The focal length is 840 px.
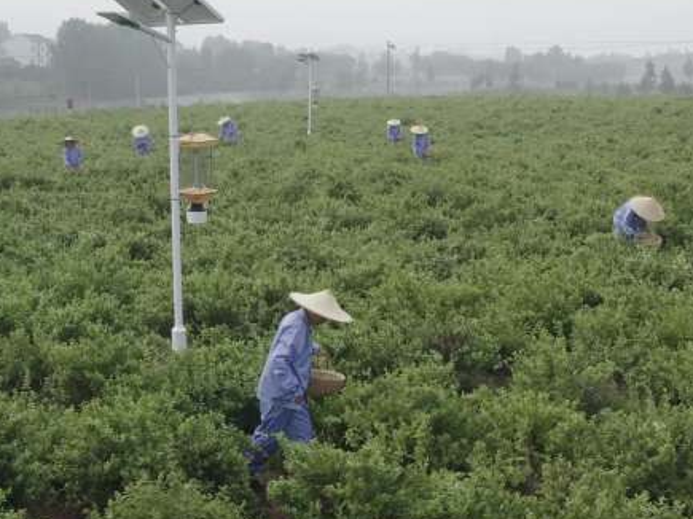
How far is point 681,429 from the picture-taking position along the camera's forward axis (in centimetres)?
546

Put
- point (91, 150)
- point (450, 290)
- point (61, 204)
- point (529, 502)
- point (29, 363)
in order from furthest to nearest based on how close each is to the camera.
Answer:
point (91, 150), point (61, 204), point (450, 290), point (29, 363), point (529, 502)

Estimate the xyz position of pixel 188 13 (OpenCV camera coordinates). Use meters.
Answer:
(-1.18, -1.85, 6.35)

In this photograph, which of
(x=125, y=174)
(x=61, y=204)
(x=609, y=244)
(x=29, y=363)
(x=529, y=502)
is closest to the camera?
(x=529, y=502)

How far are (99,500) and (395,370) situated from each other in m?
2.41

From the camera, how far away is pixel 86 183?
14.3 m

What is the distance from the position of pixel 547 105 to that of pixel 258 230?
680 inches

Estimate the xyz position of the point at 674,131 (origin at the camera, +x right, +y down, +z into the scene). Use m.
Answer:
(7.88, -3.08, 20.19)

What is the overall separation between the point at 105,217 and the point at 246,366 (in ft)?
20.6

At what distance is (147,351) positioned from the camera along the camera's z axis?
22.4 ft

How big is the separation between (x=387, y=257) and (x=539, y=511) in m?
5.18

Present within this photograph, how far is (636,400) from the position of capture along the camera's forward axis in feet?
19.9

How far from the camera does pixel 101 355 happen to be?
659cm

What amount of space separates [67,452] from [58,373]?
143 cm

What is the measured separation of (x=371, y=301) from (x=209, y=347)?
5.98ft

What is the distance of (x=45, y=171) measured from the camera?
15.3 meters

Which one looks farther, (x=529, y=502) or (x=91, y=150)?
(x=91, y=150)

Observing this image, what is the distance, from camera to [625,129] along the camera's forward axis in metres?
20.7

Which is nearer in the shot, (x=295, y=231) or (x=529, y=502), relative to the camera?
(x=529, y=502)

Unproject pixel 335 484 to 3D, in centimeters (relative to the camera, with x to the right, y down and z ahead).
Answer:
(-6, 131, 491)

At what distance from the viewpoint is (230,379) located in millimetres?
6215

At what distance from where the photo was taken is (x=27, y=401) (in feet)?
20.1

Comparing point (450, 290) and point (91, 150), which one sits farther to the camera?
point (91, 150)
